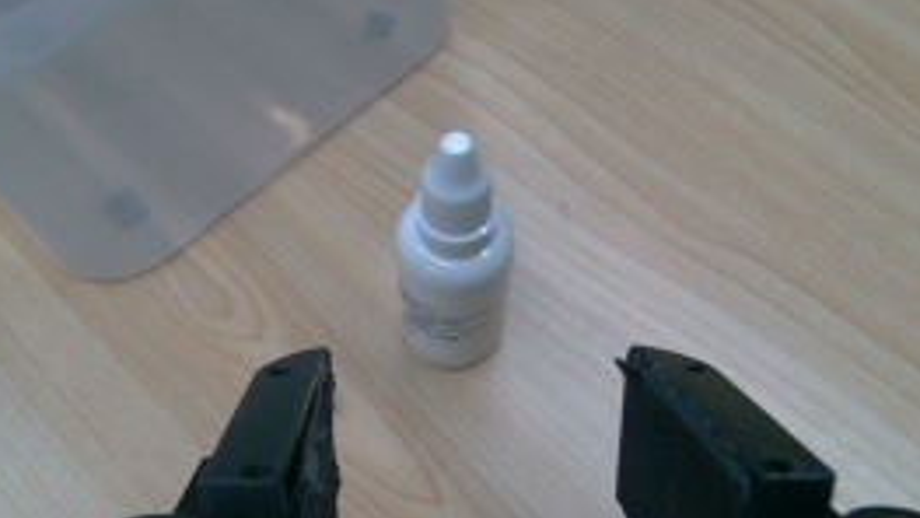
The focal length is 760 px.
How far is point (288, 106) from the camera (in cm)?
24.3
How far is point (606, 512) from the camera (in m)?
0.211
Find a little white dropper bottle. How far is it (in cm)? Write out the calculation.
Position in the image: (456, 257)
Endpoints: (397, 248), (512, 248)
Span in the image = 512 − 397 = 115 px
Physical span ≈ 2.9 cm
Distance = focal length × physical span / span in the image = 760 × 2.9 / 115 = 19.2 cm
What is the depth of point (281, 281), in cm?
24.5
